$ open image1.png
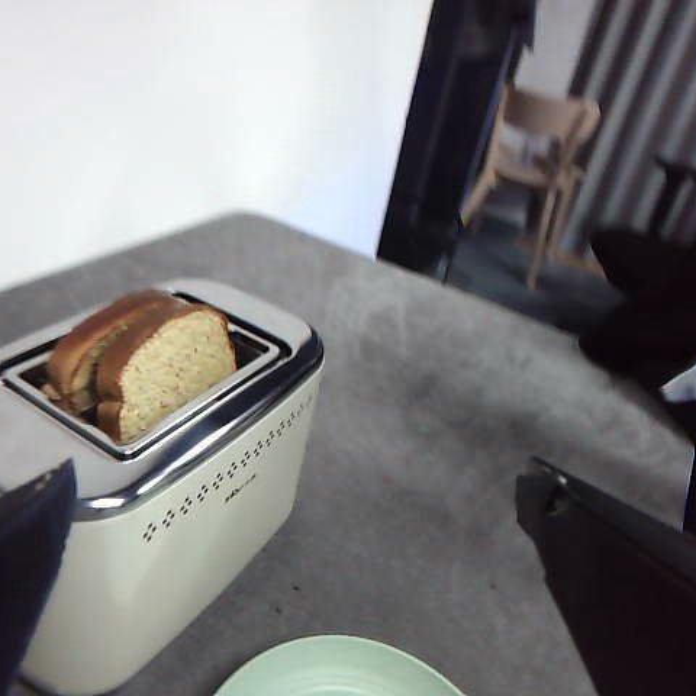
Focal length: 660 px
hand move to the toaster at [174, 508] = 7.0 cm to the left, 14.0 cm down and 19.7 cm forward
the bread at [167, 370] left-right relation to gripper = left
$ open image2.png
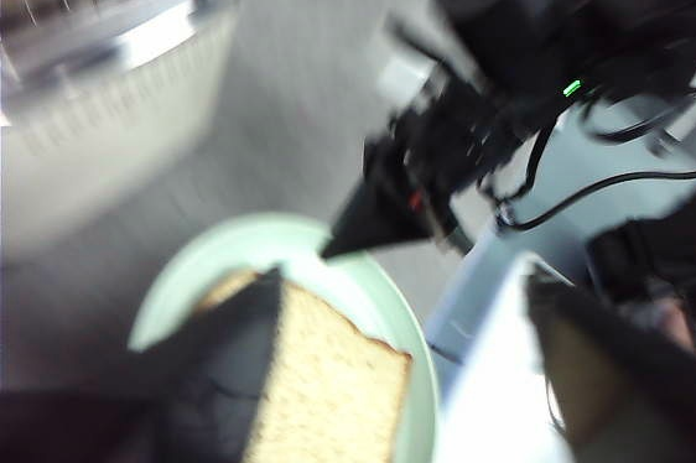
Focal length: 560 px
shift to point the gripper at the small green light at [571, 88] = 8.4 cm to the right and 0.9 cm up
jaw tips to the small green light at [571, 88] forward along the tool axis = 16.5 cm
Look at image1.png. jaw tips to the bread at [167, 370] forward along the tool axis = 25.2 cm
